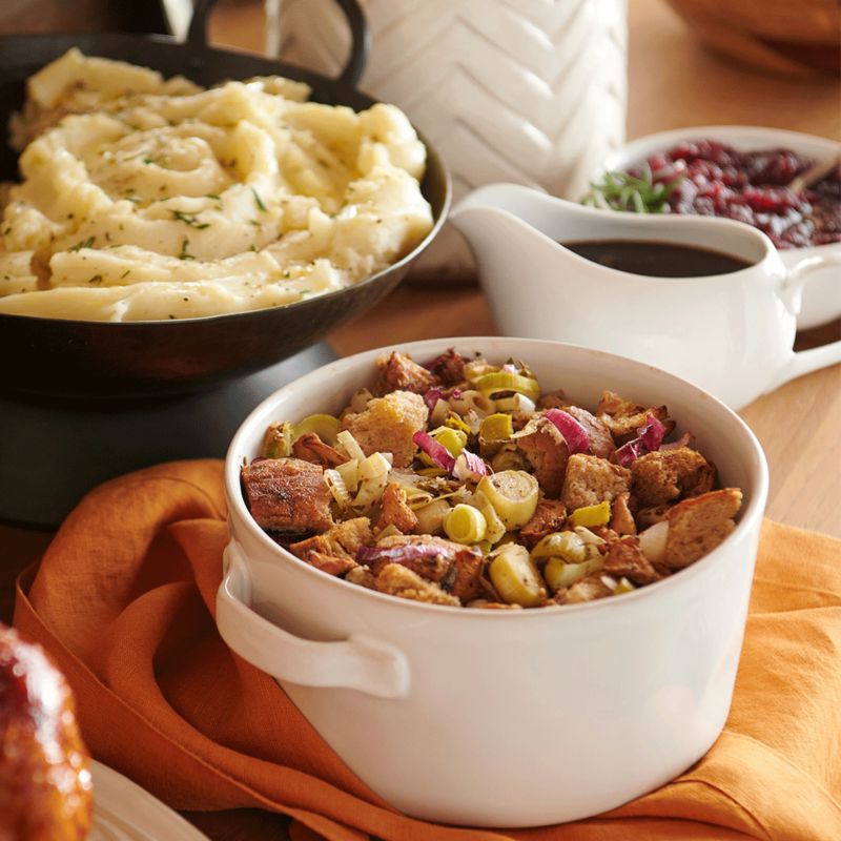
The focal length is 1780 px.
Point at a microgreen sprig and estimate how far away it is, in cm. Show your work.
Position in the image: (632, 192)
Edge pixels: (585, 196), (676, 188)
Span in the image = √((676 − 585)² + (196 − 188)²) = 91 px
Physical span ≈ 5.3 cm
Distance from the camera = focal length × physical span ÷ span in the image = 1780 × 5.3 ÷ 91 = 103.7 cm
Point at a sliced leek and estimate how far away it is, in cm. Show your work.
Position in the image: (507, 384)
Edge pixels: (473, 382), (539, 387)
Span in the image = √((539 − 473)² + (387 − 382)²) = 66 px
Physical span ≈ 2.9 cm
Distance from the camera = focal length × physical span ÷ span in the image = 1780 × 2.9 ÷ 66 = 78.2 cm
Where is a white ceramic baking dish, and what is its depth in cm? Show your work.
Position in the image: (503, 665)
Edge pixels: (225, 636), (742, 632)
Span in the image = √((742 − 225)² + (636 − 632)²) = 517 px
Physical span ≈ 19.3 cm
Distance from the camera = focal length × physical span ÷ span in the image = 1780 × 19.3 ÷ 517 = 66.4 cm
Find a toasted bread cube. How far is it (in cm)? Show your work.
Position in the image: (287, 495)
Edge pixels: (241, 472), (332, 518)
Span in the image = √((332 − 241)² + (518 − 472)²) = 102 px
Physical span ≈ 4.1 cm
Distance from the camera = focal length × physical span ÷ span in the image = 1780 × 4.1 ÷ 102 = 71.5 cm
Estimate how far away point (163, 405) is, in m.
0.88
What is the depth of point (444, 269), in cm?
108.7
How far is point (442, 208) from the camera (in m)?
0.91
